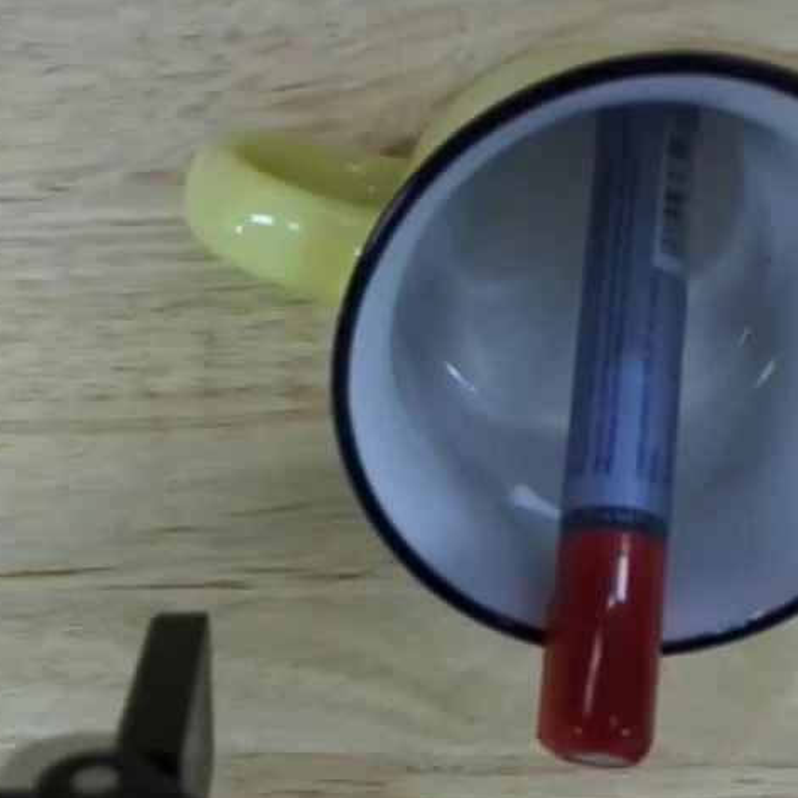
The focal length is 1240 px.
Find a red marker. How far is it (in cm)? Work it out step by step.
Pixel: (623, 425)
Endpoints: (569, 434), (675, 443)
Size in the image = √((675 - 569)² + (443 - 434)²) = 106 px
Physical size ≈ 1.7 cm
Distance = focal length · physical size / size in the image = 1240 · 1.7 / 106 = 19.9 cm
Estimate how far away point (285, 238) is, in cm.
19.7
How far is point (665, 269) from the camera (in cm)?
21.5
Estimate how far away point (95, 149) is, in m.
0.265
